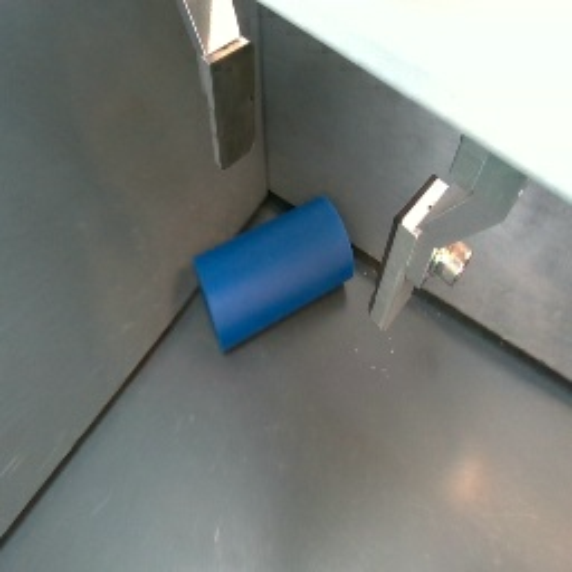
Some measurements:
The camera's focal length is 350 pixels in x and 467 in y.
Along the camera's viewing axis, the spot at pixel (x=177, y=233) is twenty-four centimetres out.
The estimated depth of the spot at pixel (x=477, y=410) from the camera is twenty-two centimetres.
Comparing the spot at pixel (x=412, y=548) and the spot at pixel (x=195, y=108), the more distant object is the spot at pixel (x=195, y=108).
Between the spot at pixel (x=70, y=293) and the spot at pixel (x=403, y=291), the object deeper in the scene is the spot at pixel (x=70, y=293).
